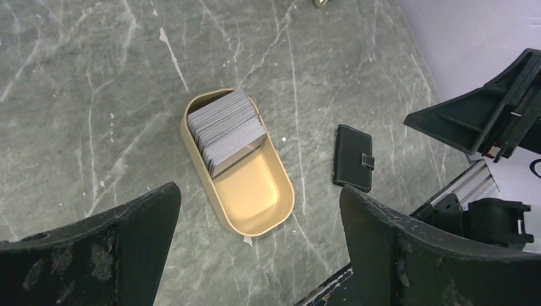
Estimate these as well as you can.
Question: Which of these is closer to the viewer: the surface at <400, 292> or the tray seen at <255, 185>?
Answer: surface at <400, 292>

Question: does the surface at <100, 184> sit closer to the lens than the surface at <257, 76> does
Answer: yes

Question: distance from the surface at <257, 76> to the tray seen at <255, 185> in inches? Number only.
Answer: 6.9

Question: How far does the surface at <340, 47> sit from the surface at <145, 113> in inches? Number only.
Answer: 15.6

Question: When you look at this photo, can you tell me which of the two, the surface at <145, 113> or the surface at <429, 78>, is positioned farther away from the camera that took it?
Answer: surface at <429, 78>

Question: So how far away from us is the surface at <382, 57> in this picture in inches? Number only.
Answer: 23.8

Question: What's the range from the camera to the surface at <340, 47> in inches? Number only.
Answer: 21.6

